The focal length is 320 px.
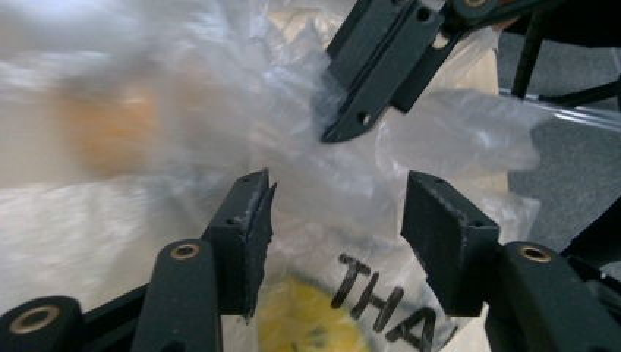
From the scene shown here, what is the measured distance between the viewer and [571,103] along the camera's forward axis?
3.834 ft

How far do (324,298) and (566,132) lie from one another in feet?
4.334

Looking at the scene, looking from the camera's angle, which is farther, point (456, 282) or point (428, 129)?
point (428, 129)

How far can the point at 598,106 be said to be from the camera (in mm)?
1185

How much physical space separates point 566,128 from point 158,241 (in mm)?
1397

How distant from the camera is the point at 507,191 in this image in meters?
0.250

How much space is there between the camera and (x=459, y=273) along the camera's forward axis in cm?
7.4

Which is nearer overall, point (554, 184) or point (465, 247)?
point (465, 247)

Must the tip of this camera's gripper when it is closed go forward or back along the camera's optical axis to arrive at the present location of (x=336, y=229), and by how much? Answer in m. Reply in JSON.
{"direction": "forward", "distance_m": 0.100}

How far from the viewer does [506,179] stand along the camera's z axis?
0.255 m

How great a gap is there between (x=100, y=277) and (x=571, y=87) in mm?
1623

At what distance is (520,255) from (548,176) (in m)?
1.209

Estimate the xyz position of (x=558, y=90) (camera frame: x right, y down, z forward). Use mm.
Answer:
(972, -337, 1236)

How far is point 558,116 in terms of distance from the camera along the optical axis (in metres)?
1.168

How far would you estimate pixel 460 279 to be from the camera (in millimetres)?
74

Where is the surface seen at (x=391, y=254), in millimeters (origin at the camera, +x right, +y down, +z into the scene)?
(52, 50, 205)

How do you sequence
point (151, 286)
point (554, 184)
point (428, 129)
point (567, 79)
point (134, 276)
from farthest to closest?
point (567, 79)
point (554, 184)
point (428, 129)
point (134, 276)
point (151, 286)

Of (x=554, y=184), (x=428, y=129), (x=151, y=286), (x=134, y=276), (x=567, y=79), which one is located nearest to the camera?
(x=151, y=286)

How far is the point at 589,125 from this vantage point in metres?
1.148

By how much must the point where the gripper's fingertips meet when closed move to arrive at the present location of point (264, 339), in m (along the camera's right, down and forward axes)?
(-0.036, 0.087, 0.069)

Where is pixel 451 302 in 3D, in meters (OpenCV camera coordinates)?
(0.034, 0.030, 0.076)

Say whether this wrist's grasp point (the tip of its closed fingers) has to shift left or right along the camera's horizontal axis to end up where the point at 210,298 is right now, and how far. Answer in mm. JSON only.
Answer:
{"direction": "left", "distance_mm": 27}

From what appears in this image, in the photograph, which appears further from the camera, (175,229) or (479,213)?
(175,229)

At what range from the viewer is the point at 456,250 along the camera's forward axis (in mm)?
74

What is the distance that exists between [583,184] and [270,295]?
4.013 feet

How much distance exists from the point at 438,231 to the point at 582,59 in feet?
5.756

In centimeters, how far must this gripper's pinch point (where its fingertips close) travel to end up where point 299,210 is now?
10.5
